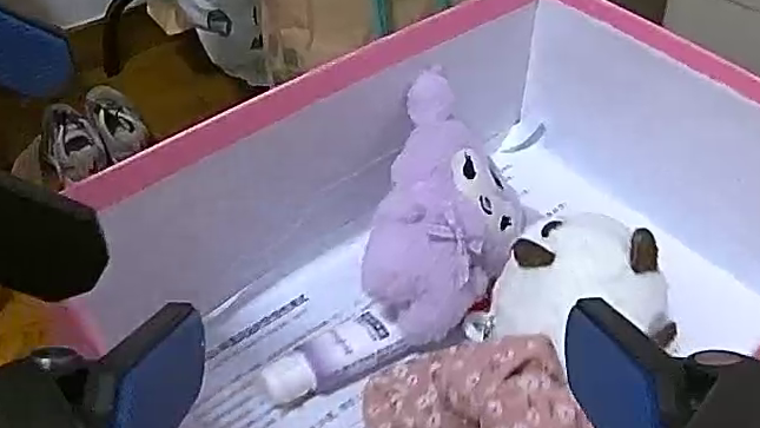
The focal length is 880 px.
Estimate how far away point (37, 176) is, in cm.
136.2
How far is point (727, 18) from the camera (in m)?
1.046
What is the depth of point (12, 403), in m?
0.086
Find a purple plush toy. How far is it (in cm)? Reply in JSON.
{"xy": [444, 228], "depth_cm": 36.5}
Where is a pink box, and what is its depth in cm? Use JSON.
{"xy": [242, 217], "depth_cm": 36.5}
